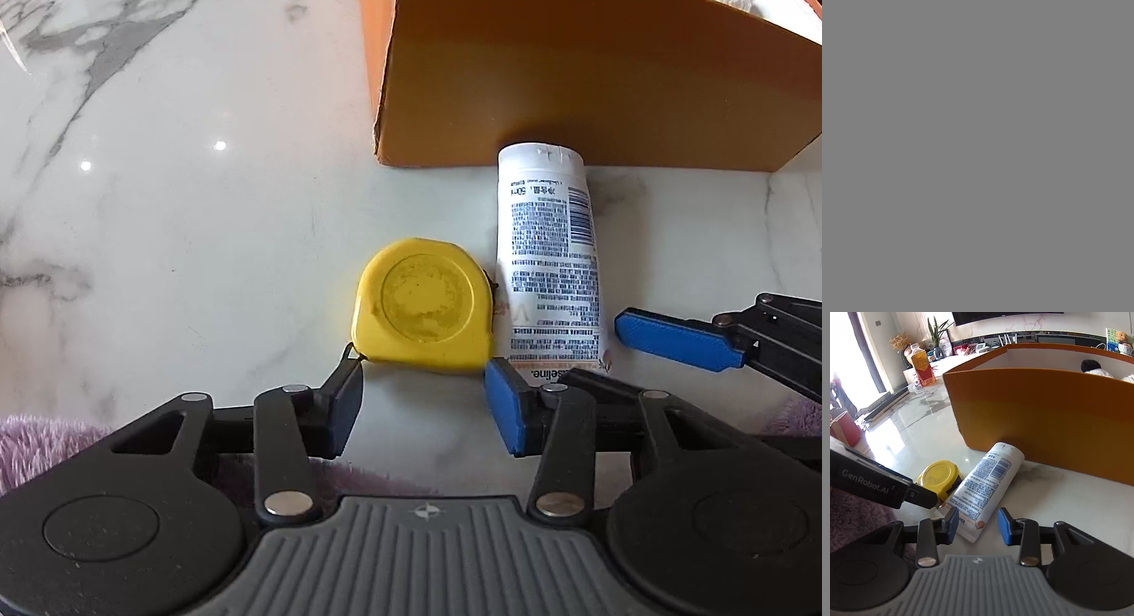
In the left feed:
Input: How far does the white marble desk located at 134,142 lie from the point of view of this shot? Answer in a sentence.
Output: Relative to the camera, the white marble desk located at 134,142 sits at a depth of 20.5 cm.
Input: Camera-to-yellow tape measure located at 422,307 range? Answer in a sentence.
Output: From the lens, the yellow tape measure located at 422,307 is about 17.1 cm away.
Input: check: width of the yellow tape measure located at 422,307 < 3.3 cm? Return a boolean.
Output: false
